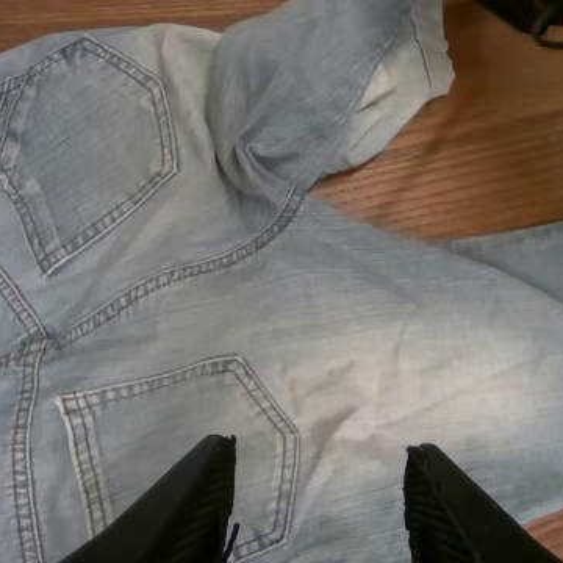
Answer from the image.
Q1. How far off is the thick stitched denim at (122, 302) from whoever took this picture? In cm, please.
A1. Roughly 33.6 cm.

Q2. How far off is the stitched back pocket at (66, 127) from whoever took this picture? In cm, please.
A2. Roughly 34.9 cm.

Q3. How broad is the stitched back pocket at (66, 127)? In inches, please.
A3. 5.0 in wide.

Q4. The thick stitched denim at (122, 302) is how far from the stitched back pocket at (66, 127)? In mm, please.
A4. They're about 129 mm apart.

